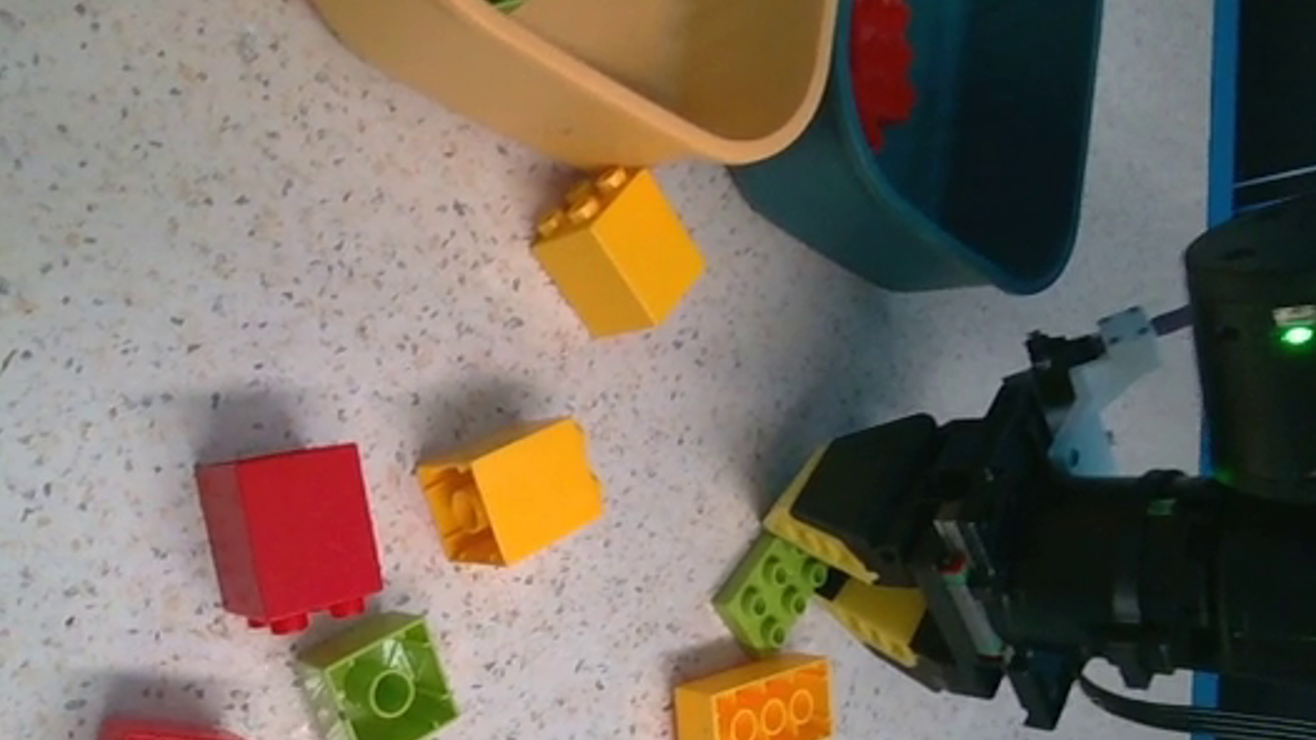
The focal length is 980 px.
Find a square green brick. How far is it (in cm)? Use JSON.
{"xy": [374, 683], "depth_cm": 25.6}
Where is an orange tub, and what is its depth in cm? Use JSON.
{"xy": [669, 38], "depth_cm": 34.0}
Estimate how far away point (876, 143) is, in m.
0.40
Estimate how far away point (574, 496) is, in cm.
28.4
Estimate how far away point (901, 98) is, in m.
0.40
